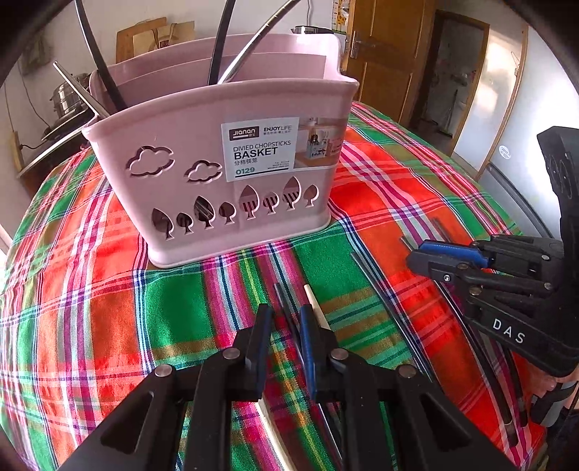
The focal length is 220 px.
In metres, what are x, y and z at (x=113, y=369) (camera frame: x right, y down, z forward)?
(-0.108, 0.072, 0.093)

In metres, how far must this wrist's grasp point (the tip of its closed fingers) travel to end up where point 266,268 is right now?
0.031

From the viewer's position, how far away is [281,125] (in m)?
0.096

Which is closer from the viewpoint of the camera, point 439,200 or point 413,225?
point 413,225

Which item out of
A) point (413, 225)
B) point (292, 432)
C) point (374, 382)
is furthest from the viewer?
point (413, 225)

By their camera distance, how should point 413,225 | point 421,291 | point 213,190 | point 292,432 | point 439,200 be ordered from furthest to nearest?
point 439,200
point 413,225
point 421,291
point 213,190
point 292,432

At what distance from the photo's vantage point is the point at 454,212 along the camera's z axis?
192 millimetres

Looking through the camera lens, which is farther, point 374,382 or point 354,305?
point 354,305

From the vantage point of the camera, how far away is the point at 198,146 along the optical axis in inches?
3.58

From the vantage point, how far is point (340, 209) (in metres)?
0.180

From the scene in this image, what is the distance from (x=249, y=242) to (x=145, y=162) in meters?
0.089

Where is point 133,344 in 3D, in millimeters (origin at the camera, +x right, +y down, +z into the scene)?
(-95, 56, 105)

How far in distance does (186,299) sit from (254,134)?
4.06 inches

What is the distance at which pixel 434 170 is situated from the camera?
0.246 metres

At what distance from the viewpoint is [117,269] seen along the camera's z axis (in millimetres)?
133

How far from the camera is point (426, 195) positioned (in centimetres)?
20.5

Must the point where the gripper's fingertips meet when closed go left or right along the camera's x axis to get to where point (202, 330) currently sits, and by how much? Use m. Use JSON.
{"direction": "left", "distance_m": 0.049}

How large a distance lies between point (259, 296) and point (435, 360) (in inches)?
4.88

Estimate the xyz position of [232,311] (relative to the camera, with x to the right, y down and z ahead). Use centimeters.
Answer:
(-3.3, 3.4, 12.6)

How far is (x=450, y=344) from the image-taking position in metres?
0.115

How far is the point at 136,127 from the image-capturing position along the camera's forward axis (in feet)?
0.227

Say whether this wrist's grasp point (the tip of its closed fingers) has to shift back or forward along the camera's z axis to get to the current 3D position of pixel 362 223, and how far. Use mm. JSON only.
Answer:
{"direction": "forward", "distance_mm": 42}

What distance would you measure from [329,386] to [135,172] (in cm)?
12.5

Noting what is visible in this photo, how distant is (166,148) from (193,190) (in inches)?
1.17

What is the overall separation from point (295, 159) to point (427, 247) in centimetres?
11.6

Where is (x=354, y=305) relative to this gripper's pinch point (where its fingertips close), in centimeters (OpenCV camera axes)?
(4.2, -0.2, 0.2)

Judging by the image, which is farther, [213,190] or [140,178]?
[213,190]
